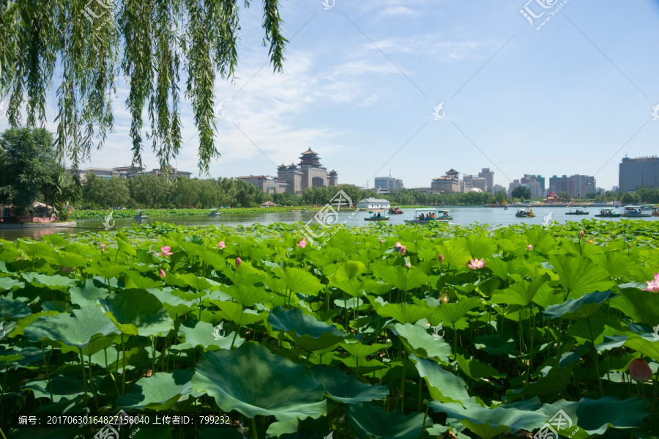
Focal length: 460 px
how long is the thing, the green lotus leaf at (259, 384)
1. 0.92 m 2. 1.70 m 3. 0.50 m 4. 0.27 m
3.
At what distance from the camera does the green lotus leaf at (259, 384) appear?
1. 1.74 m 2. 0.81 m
1.
